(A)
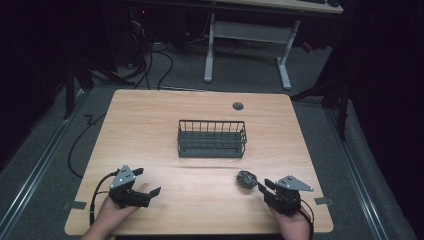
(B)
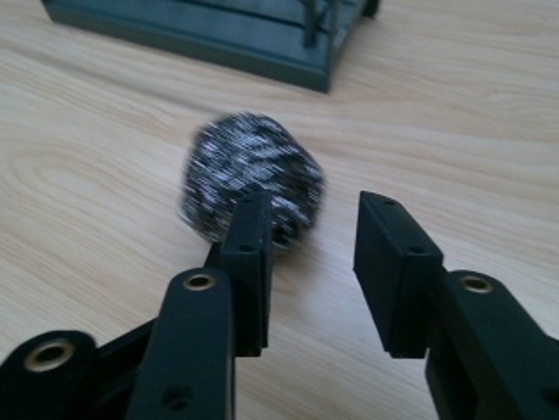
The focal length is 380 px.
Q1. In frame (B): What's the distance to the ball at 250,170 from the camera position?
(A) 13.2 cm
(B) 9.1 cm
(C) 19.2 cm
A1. (A)

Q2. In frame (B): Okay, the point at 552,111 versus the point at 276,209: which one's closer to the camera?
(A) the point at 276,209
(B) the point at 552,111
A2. (A)

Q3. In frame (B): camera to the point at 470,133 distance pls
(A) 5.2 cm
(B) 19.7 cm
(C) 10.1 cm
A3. (B)

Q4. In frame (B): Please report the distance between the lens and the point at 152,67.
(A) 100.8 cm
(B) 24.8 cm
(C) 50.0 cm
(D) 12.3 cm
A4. (B)

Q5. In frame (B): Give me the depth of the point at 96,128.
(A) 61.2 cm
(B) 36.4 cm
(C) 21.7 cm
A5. (C)

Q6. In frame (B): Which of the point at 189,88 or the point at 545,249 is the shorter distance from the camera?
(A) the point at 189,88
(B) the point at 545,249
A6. (B)

